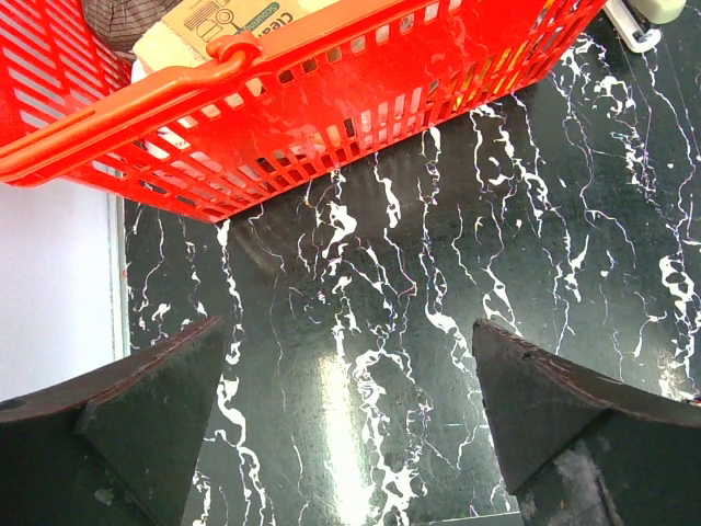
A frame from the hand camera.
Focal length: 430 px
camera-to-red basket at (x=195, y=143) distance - 11 in
